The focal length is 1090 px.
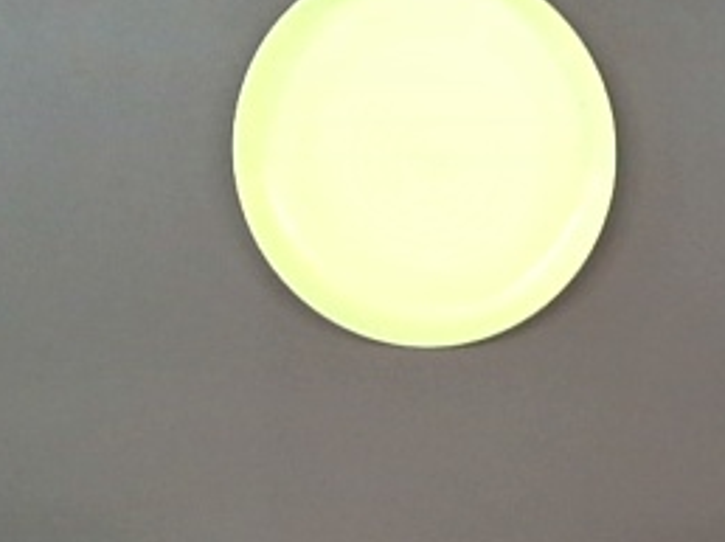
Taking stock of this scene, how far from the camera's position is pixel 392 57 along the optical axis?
55.2cm

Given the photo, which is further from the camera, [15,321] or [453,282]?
[15,321]

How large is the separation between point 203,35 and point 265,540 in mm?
264

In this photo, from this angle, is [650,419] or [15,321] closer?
[650,419]

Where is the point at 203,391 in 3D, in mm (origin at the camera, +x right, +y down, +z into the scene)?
(-83, 65, 591)

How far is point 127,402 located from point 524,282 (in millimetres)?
221

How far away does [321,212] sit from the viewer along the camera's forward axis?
56.6 cm

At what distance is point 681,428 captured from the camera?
560 mm

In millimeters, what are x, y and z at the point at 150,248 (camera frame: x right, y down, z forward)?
(-107, -9, 585)

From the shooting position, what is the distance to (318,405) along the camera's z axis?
0.58 m

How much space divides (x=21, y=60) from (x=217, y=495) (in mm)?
241

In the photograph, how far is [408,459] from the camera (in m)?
0.58

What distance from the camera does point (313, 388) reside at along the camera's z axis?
0.58 metres

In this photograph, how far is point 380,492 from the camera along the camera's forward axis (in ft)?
1.92

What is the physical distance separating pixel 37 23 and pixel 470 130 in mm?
218

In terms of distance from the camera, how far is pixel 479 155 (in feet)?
1.81

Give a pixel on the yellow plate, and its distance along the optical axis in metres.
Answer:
(422,150), 0.556 metres

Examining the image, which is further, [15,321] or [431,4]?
[15,321]
